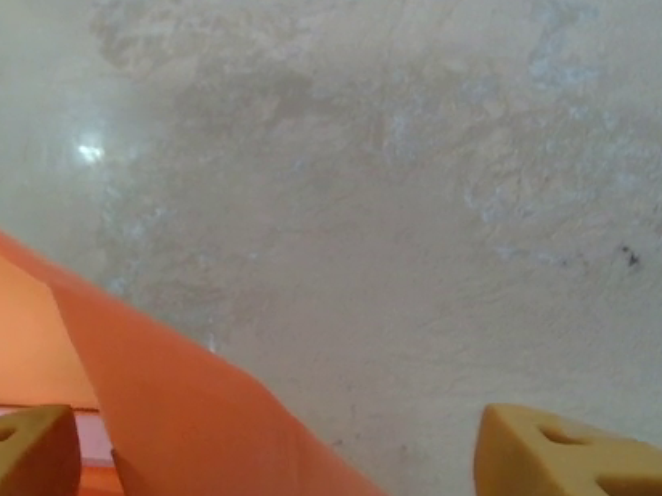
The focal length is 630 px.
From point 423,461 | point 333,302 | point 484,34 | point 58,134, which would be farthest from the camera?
point 58,134

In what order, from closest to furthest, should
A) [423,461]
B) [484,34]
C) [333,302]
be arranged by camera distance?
[423,461], [333,302], [484,34]

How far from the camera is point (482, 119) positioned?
30.8 cm

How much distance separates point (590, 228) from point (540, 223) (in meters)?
0.020

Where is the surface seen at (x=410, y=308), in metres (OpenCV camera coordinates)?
(0.034, 0.026, 0.279)

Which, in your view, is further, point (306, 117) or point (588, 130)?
point (306, 117)

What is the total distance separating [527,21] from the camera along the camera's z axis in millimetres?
325

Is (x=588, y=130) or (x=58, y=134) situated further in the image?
(x=58, y=134)

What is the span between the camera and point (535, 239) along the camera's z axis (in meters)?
0.279

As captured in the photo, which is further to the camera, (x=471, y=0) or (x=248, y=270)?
(x=471, y=0)

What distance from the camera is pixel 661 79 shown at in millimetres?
296

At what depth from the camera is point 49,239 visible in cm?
33.7

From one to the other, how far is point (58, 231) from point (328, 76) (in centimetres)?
17.1

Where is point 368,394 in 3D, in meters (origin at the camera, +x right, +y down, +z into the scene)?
(0.015, 0.060, 0.269)

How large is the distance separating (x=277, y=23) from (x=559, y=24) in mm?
154

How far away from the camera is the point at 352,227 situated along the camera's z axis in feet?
0.986

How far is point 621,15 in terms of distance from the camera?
0.314 metres

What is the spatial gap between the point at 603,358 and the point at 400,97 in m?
0.154

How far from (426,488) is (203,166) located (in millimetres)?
190

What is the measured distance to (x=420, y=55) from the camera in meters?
0.331

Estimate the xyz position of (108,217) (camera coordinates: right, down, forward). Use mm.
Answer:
(-121, -16, 335)

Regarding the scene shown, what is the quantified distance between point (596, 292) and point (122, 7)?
332 mm

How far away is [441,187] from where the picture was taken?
0.299 metres
